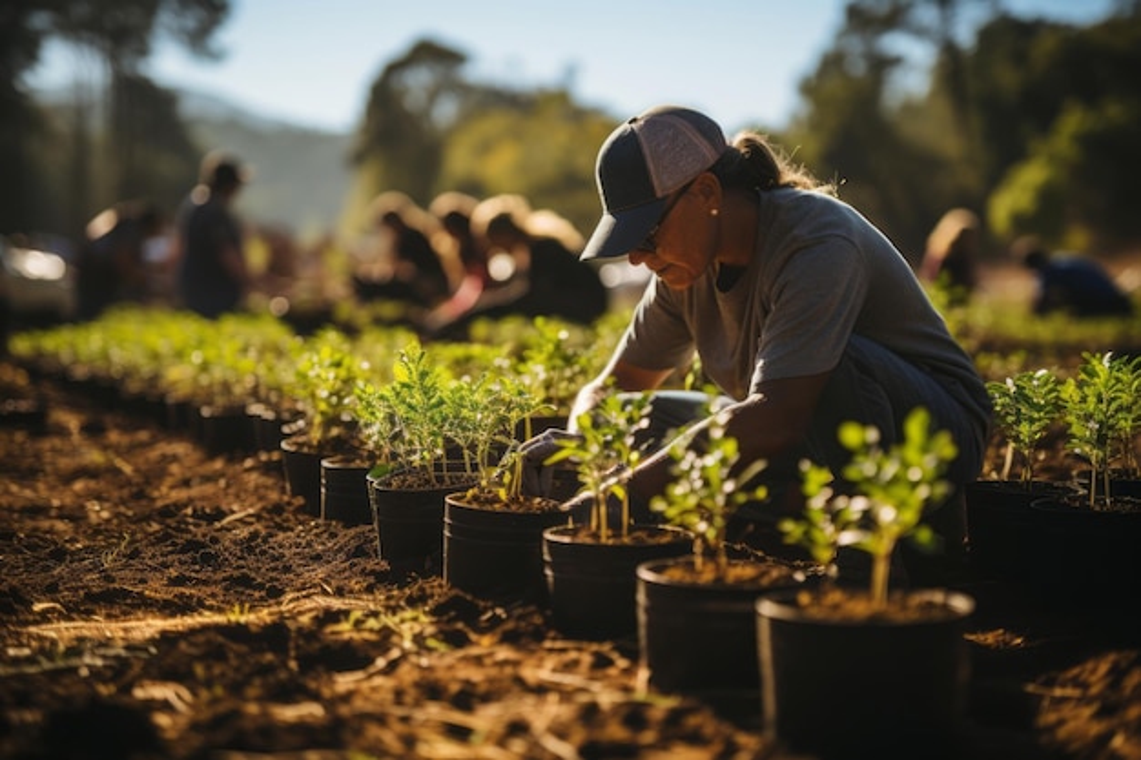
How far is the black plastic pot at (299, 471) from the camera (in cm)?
571.9
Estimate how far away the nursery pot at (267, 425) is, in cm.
714.8
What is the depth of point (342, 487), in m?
5.035
